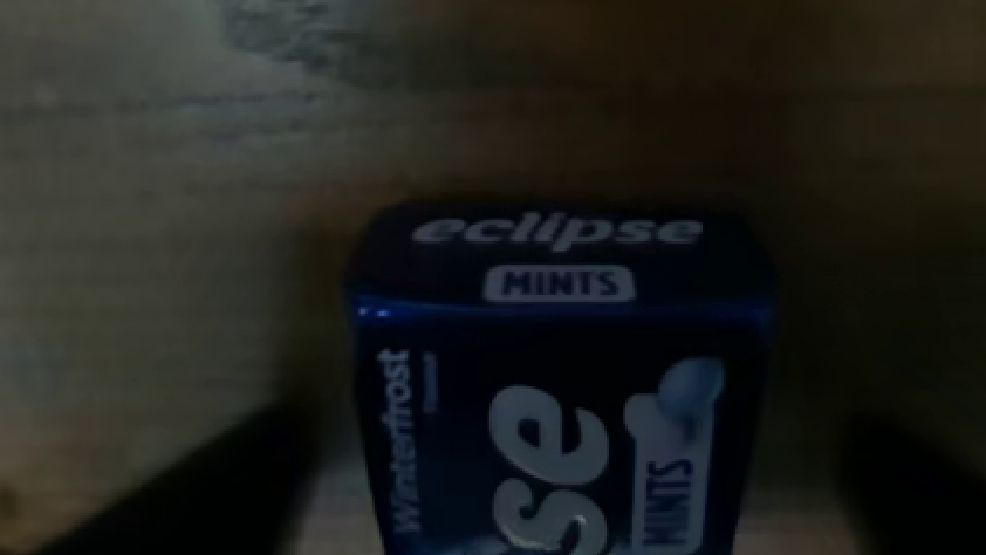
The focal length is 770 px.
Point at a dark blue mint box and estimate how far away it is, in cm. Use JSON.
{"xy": [560, 321], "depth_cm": 6.5}
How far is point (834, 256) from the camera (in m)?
0.09
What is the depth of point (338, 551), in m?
0.11
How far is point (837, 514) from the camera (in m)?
0.10
